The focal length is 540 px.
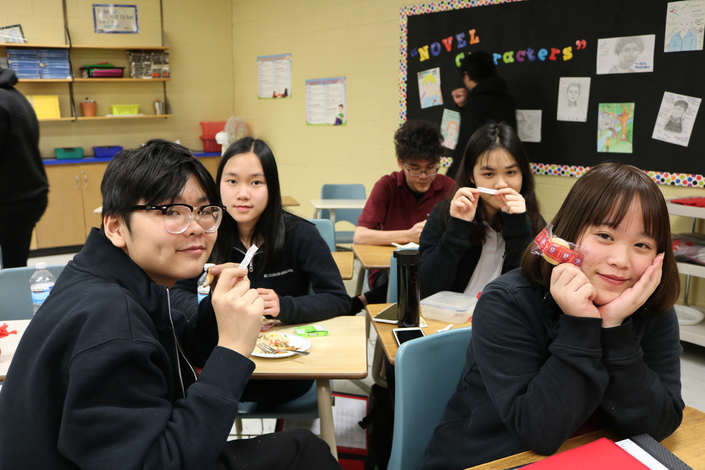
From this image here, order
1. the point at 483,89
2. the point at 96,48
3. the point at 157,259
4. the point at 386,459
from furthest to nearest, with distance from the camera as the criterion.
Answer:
1. the point at 96,48
2. the point at 483,89
3. the point at 386,459
4. the point at 157,259

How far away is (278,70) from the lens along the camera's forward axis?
6.29 m

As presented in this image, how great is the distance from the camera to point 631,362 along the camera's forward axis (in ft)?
3.53

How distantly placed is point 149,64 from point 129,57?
0.78ft

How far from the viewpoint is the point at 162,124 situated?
664cm

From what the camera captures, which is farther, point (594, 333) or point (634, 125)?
point (634, 125)

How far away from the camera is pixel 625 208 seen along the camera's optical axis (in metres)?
1.10

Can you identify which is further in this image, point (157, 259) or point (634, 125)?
point (634, 125)

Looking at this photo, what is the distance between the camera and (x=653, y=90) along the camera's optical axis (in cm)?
339

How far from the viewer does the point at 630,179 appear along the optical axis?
1119 mm

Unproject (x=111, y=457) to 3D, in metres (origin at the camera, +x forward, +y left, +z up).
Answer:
(0.83, 0.37, -0.34)

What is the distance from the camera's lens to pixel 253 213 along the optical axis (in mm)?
1998

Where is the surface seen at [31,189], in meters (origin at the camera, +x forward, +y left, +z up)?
(2.96, 1.74, 0.25)

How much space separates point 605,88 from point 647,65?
286 millimetres

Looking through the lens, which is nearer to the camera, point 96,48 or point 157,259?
point 157,259

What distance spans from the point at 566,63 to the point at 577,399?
331 centimetres

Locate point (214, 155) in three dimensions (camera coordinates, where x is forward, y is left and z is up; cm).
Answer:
(674, 171, 99)

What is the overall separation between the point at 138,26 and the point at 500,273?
5.73m

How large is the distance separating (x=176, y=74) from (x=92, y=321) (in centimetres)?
636

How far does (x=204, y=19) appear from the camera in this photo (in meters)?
6.70

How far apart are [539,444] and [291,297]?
989 mm

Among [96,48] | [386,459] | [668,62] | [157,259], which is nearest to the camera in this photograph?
[157,259]

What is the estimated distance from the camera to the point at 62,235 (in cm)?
573
